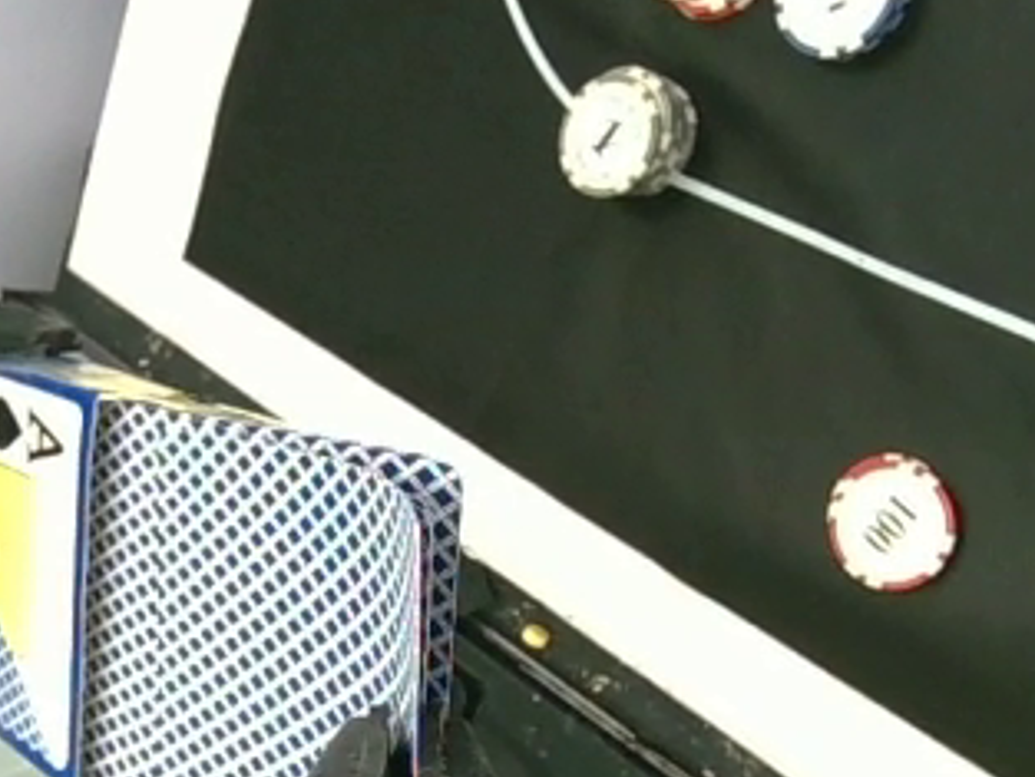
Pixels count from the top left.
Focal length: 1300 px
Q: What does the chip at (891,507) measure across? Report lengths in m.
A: Approximately 0.039 meters.
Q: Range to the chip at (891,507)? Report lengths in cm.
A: Approximately 39.9 centimeters.
